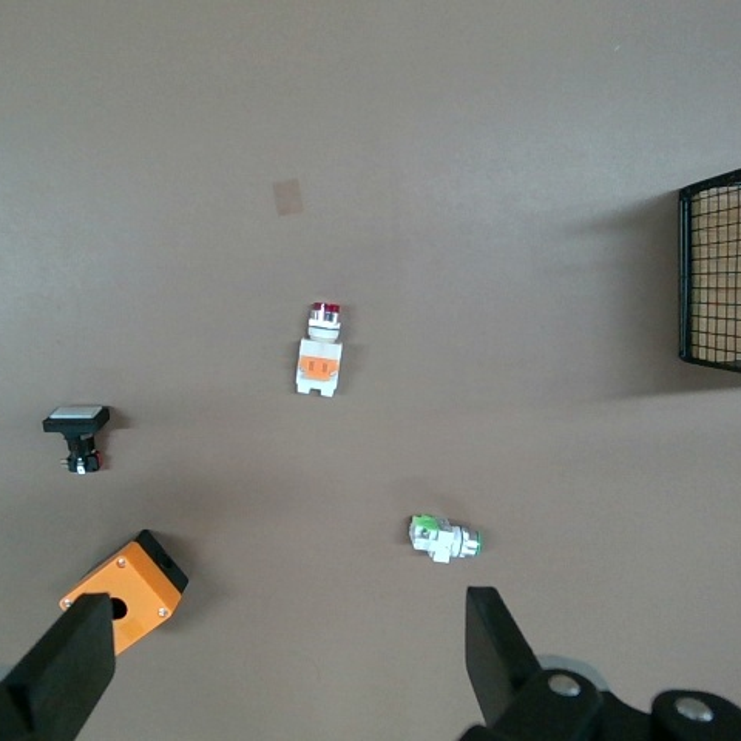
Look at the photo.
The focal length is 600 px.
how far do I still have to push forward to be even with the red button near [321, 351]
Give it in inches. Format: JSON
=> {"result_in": 14.9}
